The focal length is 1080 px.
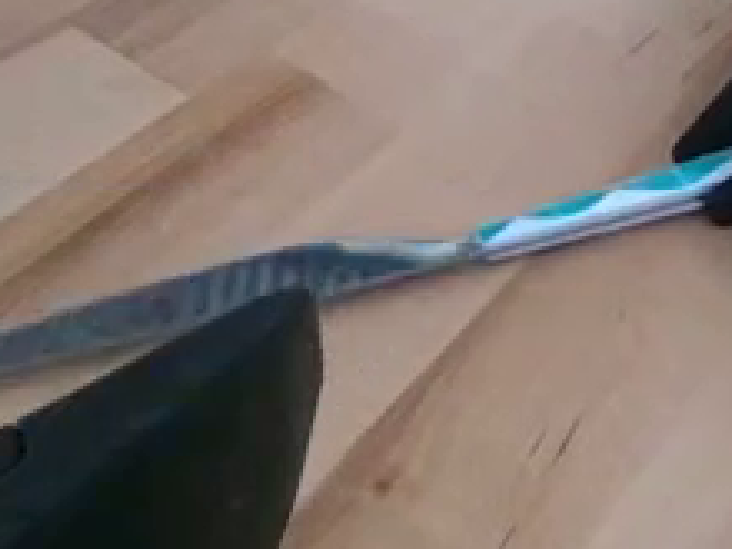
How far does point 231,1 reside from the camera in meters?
0.30

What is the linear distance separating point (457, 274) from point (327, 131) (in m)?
0.05

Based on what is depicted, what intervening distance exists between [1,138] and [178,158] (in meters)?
0.04

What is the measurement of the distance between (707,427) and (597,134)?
0.09 metres

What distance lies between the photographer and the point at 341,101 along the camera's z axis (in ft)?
0.91

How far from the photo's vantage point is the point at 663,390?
22.4 cm

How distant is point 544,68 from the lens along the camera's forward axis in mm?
287

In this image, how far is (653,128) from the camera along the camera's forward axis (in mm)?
274

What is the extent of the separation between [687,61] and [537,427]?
5.08 inches

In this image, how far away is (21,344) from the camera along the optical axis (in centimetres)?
22.9

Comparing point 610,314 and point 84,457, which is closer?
point 84,457

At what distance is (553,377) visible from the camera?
225mm

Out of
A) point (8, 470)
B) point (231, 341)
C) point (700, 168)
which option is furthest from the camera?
point (700, 168)

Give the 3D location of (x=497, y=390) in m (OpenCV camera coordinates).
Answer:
(0.028, 0.024, 0.224)

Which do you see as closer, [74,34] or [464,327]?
[464,327]

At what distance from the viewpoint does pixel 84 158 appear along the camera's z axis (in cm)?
26.2

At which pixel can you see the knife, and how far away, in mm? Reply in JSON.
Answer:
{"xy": [347, 257], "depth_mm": 243}

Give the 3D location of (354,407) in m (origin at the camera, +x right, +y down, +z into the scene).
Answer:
(-0.001, 0.026, 0.221)
